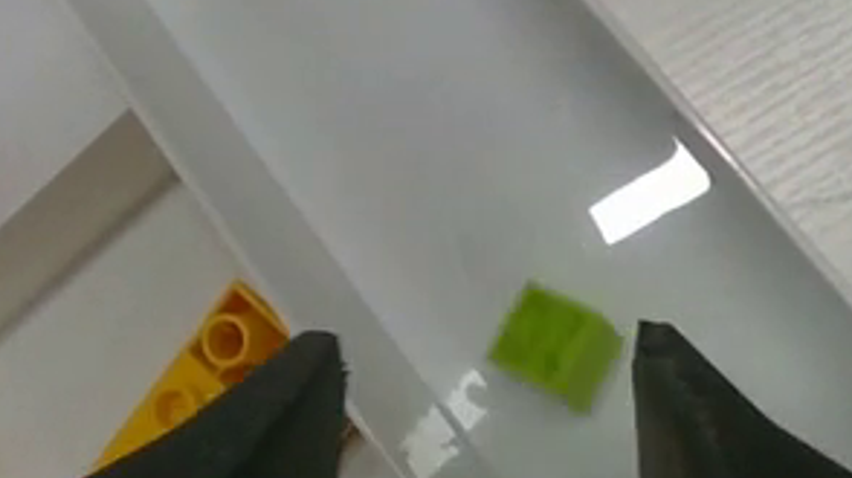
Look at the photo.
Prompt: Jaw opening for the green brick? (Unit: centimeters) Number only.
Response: 2.0

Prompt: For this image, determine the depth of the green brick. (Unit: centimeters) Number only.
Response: 21.1

